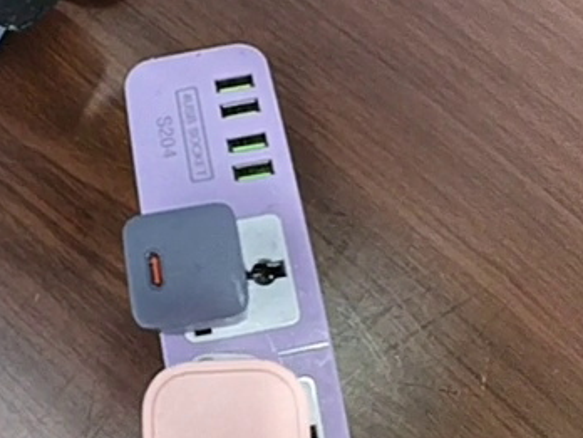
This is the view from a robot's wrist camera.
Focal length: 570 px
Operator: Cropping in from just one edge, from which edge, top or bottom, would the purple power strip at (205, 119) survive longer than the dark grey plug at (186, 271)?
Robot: bottom
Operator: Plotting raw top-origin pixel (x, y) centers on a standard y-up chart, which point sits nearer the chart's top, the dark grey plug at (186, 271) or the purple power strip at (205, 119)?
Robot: the dark grey plug
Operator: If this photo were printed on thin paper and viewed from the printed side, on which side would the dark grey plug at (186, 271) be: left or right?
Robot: left
